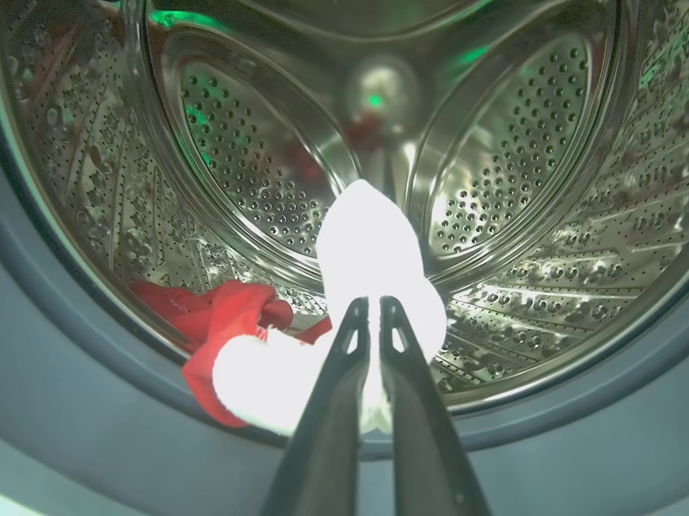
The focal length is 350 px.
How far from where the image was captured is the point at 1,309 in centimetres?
13.8

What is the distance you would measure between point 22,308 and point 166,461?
86 mm

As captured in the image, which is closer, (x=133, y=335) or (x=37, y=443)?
(x=37, y=443)

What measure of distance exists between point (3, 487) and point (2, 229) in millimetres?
98

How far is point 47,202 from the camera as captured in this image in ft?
0.556

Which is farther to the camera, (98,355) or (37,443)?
(98,355)

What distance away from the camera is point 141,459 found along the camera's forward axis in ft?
0.477

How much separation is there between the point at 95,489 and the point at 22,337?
0.065 meters

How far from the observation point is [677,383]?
4.43 inches

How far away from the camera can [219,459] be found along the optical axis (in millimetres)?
161

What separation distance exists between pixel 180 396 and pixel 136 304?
0.055m

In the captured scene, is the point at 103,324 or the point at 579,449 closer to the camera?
the point at 579,449

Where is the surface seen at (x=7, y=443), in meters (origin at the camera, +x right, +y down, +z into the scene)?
(-0.114, 0.063, 0.118)

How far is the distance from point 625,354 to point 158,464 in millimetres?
204

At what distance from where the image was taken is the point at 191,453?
15.8 cm

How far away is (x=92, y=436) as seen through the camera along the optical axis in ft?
0.458

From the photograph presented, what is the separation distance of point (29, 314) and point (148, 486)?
86 mm

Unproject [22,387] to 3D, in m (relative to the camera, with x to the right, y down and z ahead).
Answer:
(-0.119, 0.048, 0.131)

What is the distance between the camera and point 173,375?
0.179 metres

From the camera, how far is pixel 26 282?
15.1cm

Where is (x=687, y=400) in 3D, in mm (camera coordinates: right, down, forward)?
(123, 51, 108)
